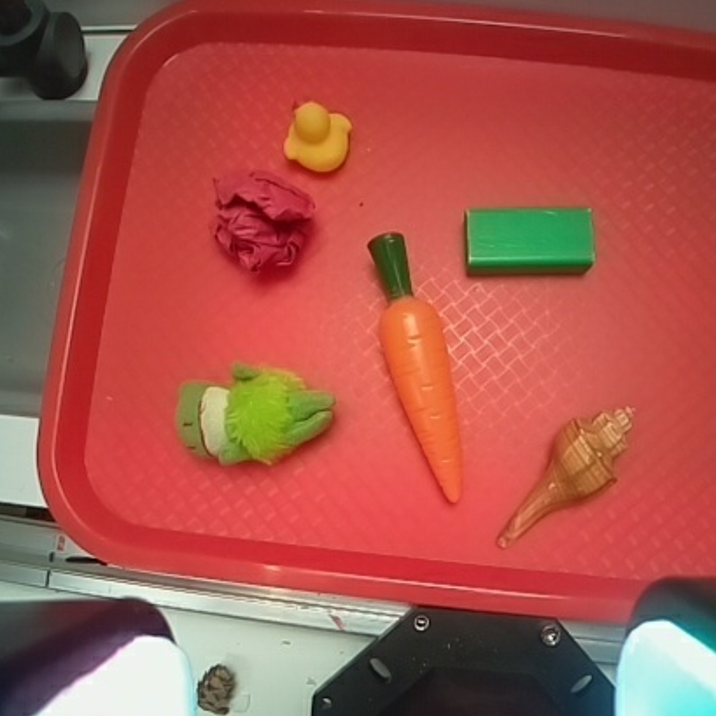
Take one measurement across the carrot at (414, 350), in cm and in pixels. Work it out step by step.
Real span ≈ 13.4 cm
Edge pixels: (386, 235), (453, 504)
Span in pixels = sqrt((453 - 386)^2 + (504 - 235)^2) = 277 px
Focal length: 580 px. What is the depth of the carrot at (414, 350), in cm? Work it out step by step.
Distance from the camera = focal length * real span / span in pixels = 580 * 13.4 / 277 = 28.1 cm
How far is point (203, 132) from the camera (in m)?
0.308
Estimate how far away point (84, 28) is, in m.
0.328
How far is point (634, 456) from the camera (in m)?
0.288
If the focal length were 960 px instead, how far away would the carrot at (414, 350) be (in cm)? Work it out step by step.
Distance from the camera = focal length * real span / span in pixels = 960 * 13.4 / 277 = 46.4 cm
